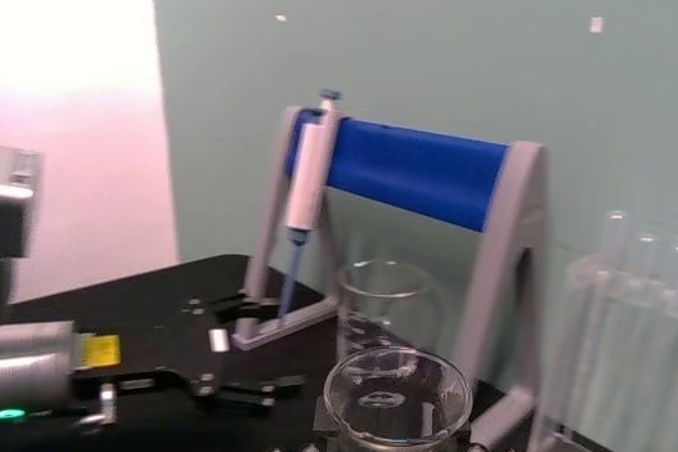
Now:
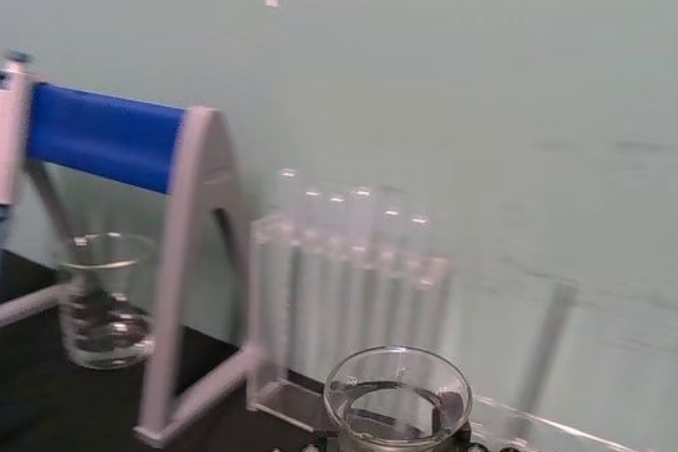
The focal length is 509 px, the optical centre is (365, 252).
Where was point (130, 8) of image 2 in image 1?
[424, 43]
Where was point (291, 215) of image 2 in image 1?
[610, 262]
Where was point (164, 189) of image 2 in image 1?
[477, 224]
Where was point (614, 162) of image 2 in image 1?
out of view
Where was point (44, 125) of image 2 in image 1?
[346, 157]
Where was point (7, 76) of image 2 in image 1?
[322, 113]
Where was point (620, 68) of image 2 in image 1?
out of view
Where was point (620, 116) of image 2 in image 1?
out of view
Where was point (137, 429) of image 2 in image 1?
out of view
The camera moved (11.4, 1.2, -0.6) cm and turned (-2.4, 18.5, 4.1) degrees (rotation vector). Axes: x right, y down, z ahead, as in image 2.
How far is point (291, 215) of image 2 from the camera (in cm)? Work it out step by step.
Match in image 1: (610, 262)
Lens distortion: small
Corrected for the turn = (610, 262) rotated by (2.4, -18.5, -4.1) degrees = (429, 230)
Parallax in x = 429 - 291 = 138 px
Pixels from centre = 429 - 365 = 64 px
Depth = (focal length * move right - pixels from centre * move ahead) / parallax = (509 * 11.4 - 64 * (-0.6)) / 138 = (5802.6 - (-38.4)) / 138 = 5841 / 138 = 42.3 cm
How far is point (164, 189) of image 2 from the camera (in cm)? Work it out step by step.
Match in image 1: (477, 224)
Lens distortion: small
Corrected for the turn = (477, 224) rotated by (2.4, -18.5, -4.1) degrees = (308, 201)
Parallax in x = 308 - 164 = 144 px
Pixels from centre = 308 - 365 = -57 px
Depth = (focal length * move right - pixels from centre * move ahead) / parallax = (509 * 11.4 - (-57) * (-0.6)) / 144 = (5802.6 - 34.2) / 144 = 5768.4 / 144 = 40.1 cm
